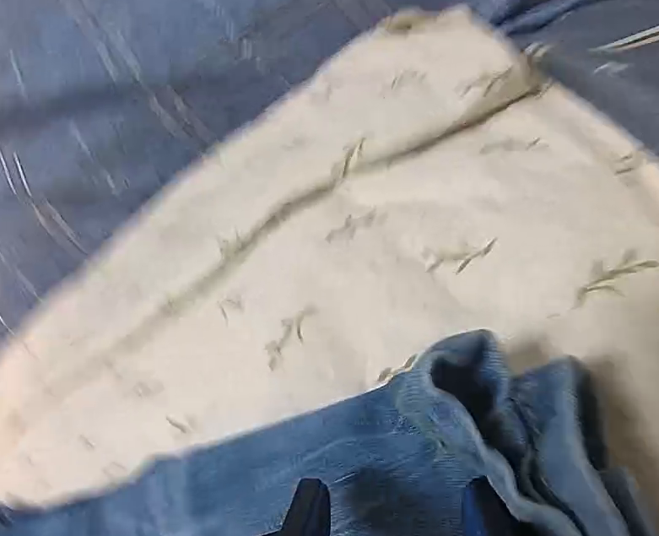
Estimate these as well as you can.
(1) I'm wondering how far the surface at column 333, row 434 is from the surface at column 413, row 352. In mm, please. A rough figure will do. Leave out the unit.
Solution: 45
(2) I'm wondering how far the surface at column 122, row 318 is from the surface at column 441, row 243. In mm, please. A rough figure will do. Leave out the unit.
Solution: 238
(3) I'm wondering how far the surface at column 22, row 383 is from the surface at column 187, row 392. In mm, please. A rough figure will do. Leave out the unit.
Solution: 307
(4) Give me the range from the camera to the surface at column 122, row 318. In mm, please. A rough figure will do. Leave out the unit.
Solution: 333
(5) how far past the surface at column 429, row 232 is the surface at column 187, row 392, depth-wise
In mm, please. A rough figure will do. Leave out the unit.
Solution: 42
